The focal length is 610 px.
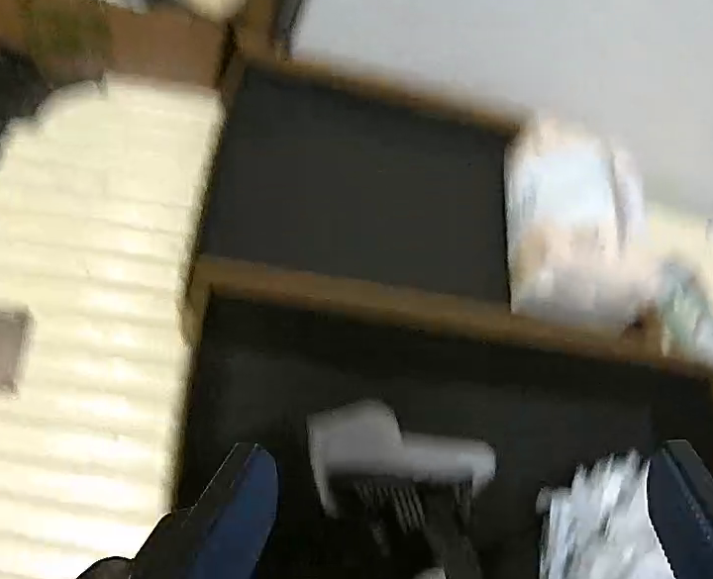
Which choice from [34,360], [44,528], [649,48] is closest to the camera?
[44,528]

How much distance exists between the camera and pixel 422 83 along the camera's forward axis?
18.40 inches

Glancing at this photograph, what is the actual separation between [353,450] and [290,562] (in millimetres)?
68

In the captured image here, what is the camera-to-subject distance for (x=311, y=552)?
0.930ft

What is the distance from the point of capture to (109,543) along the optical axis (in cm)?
26.1

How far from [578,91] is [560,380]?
250mm

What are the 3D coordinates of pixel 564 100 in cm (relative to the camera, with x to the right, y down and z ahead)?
(16.9, -15.8, 46.6)

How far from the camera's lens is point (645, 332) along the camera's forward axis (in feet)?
1.28

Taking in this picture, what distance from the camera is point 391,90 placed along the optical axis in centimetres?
43.8

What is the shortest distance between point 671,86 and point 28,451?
520 millimetres

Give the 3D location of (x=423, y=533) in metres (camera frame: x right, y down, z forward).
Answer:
(0.027, 0.110, 0.256)

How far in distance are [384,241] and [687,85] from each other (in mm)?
290

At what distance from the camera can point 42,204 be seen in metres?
0.34

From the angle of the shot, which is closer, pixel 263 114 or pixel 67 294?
pixel 67 294

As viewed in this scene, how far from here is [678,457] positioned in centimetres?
9.4

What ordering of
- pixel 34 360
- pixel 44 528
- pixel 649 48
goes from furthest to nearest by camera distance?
pixel 649 48, pixel 34 360, pixel 44 528

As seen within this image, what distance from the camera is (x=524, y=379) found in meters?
0.35

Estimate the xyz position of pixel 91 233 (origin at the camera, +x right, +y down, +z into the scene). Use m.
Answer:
(-0.160, -0.033, 0.339)

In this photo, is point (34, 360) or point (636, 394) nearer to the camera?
point (34, 360)

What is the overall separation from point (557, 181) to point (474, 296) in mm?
95

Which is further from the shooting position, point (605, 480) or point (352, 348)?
point (352, 348)

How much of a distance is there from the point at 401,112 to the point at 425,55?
0.05 m

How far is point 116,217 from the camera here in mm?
348
